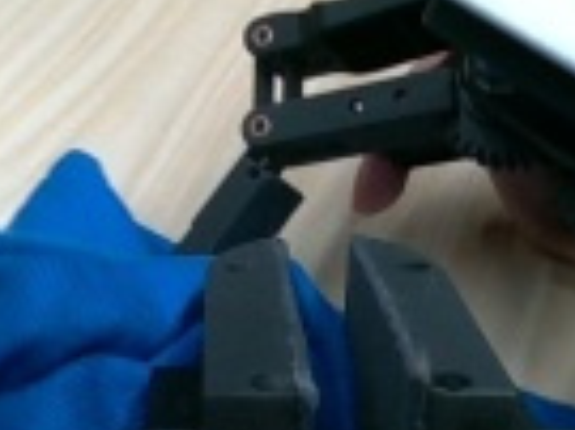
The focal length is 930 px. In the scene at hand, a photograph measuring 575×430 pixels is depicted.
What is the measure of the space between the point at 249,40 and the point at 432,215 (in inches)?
3.34

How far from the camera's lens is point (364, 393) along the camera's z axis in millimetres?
96

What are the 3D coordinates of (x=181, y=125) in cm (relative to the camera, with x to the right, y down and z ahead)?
(-3.3, -2.7, 28.5)

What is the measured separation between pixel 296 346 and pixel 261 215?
0.135 meters

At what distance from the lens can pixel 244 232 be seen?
0.723 ft

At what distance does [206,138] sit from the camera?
28.3cm

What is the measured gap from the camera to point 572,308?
255 mm

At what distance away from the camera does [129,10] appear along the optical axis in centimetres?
32.3

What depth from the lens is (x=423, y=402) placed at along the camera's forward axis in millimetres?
78

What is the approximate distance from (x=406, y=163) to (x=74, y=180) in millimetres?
86

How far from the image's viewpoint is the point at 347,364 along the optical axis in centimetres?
11.2

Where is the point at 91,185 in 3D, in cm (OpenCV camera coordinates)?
(-5.1, -0.8, 23.8)

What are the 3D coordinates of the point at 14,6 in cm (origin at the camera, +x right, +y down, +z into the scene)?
(-9.5, -7.2, 31.7)

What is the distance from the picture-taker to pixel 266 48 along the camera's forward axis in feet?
0.714

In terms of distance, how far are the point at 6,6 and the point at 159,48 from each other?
0.057 metres

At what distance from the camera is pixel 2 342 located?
0.471 ft
